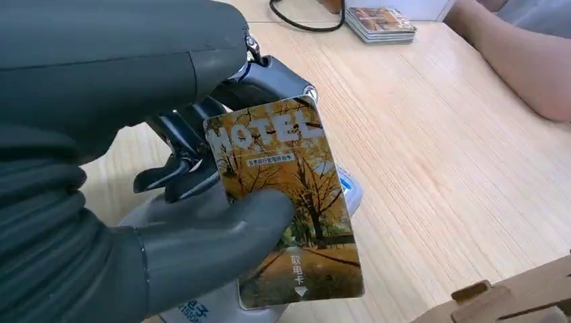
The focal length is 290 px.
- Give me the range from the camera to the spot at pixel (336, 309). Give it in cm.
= 18.1
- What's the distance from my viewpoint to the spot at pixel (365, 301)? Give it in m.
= 0.188
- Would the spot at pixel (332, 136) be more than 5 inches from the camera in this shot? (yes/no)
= yes
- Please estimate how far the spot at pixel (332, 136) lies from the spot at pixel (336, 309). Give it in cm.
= 15.2
